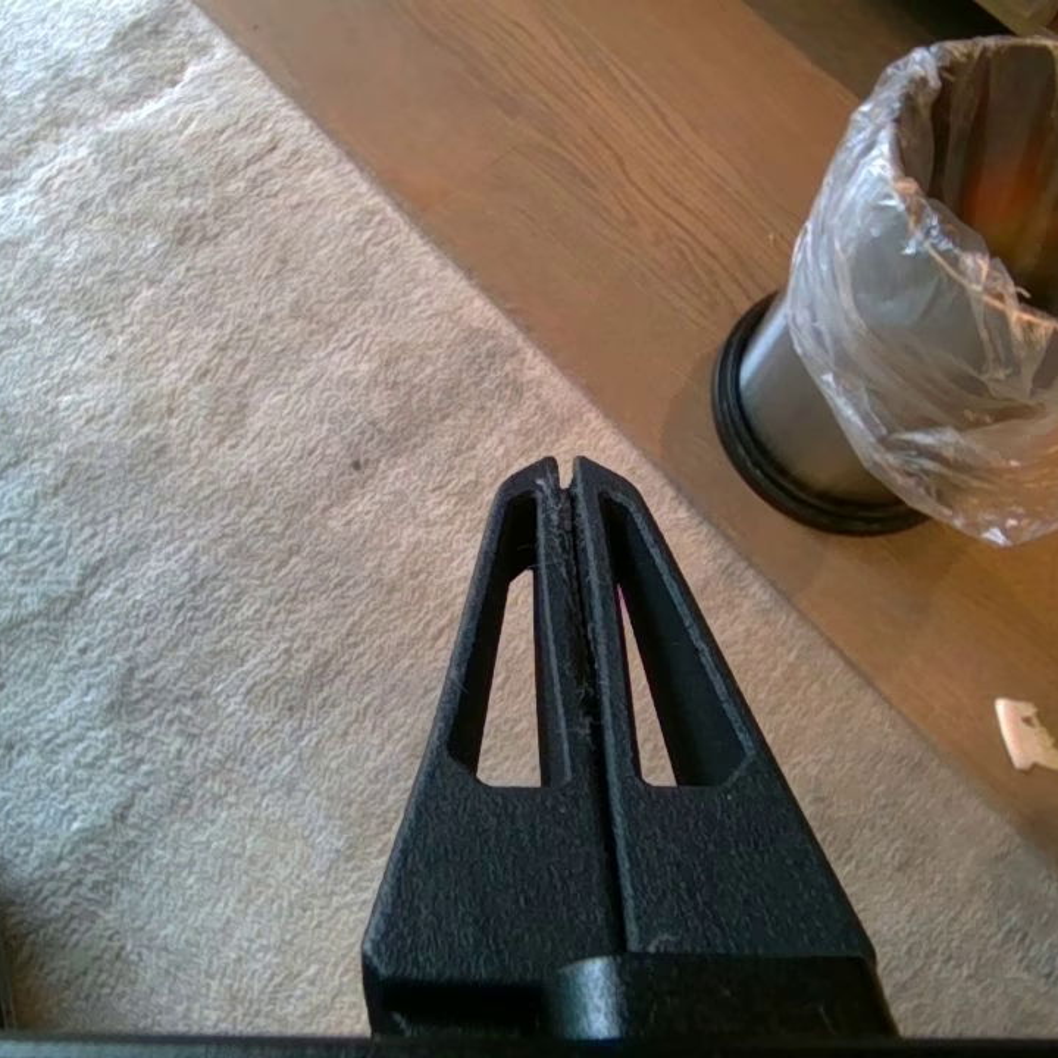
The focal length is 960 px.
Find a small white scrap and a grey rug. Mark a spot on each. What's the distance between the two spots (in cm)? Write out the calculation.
Small white scrap: at (1033, 751), depth ≈ 74.3 cm
Grey rug: at (138, 387), depth ≈ 81.1 cm
Gap in the image plane ≈ 77.9 cm
Depth gap = 81.1 - 74.3 = 6.8 cm
Straight-line distance = √(gap in the image plane² + depth gap²) = √(77.9² + 6.8²) = 78.2 cm
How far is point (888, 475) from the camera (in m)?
0.590
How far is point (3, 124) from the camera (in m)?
0.892
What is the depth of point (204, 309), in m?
0.837
